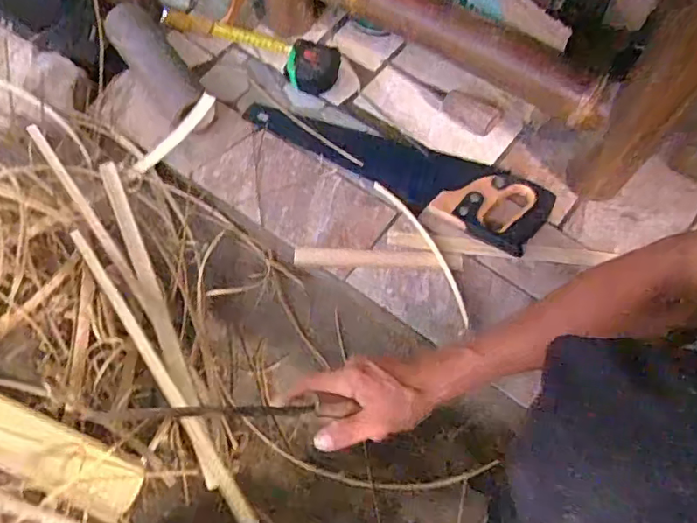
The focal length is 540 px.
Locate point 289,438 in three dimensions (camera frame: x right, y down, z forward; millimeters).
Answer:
(-72, 215, 651)

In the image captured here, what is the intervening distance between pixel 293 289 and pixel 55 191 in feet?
1.173

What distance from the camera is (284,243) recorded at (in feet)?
2.419

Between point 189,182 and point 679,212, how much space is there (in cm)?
69.2

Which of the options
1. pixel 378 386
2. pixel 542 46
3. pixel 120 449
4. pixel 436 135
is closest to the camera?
pixel 378 386

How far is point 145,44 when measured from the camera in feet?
2.564

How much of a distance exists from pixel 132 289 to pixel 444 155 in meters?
0.478

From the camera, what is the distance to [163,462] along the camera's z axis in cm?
63.1

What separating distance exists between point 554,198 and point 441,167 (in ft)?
0.532

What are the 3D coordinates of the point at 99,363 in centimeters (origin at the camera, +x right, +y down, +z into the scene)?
(-30.3, 12.4, 64.8)

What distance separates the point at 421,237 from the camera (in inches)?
28.70

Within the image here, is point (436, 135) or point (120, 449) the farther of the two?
point (436, 135)

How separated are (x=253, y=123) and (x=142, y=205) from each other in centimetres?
20.1

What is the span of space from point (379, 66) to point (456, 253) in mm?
339

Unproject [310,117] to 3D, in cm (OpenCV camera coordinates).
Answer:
(-5.7, -21.8, 81.2)

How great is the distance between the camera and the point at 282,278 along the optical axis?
29.28 inches

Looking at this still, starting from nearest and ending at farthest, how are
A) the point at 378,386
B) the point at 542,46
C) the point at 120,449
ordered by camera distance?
the point at 378,386 < the point at 120,449 < the point at 542,46

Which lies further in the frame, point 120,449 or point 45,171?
point 45,171

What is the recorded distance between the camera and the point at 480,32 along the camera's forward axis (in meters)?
0.696

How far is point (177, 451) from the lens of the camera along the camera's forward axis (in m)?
0.642

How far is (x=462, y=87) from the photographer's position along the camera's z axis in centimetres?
81.6

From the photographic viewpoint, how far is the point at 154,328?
0.691 m

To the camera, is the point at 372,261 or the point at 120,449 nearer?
the point at 120,449
